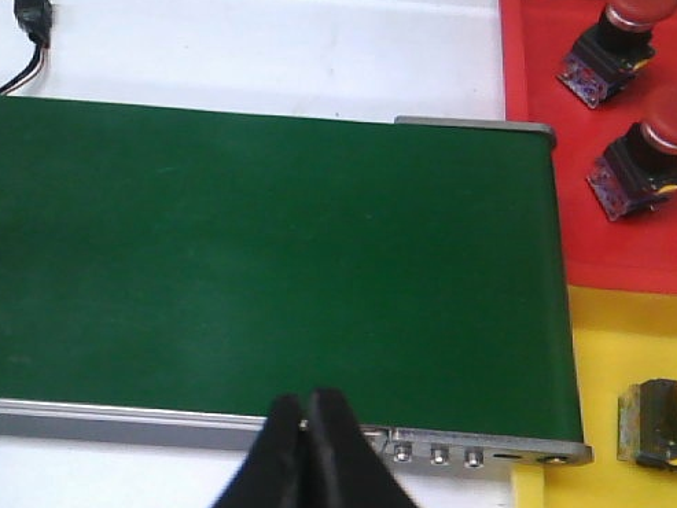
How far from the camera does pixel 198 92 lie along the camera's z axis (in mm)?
420

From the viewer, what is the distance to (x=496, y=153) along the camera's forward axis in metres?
0.33

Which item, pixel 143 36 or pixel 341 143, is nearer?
pixel 341 143

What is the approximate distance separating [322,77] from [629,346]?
0.781 feet

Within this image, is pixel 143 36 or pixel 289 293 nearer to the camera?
pixel 289 293

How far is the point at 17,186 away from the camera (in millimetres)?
304

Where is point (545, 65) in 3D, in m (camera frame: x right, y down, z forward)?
(0.132, -0.121, 0.445)

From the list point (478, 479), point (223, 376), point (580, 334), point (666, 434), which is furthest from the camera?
point (580, 334)

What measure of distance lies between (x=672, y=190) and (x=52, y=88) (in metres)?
0.36

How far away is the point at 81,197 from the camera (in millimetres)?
304

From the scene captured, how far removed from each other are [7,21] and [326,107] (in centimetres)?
21.8

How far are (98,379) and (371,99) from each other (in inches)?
9.67

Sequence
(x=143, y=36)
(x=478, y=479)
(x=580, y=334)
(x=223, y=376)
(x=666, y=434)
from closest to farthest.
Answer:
1. (x=223, y=376)
2. (x=666, y=434)
3. (x=478, y=479)
4. (x=580, y=334)
5. (x=143, y=36)

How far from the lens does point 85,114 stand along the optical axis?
323 mm

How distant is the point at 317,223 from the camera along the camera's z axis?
30.7 cm

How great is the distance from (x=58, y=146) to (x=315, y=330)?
0.15m

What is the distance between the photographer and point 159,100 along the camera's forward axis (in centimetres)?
41.6

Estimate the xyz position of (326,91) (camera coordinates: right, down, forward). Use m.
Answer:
(-0.008, -0.102, 0.427)

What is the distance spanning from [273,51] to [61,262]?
216 millimetres

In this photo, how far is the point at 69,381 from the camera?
0.27 meters

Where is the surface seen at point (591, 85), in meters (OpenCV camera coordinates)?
(0.151, -0.101, 0.419)

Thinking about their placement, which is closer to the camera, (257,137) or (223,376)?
(223,376)

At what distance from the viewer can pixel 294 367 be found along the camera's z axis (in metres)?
0.28
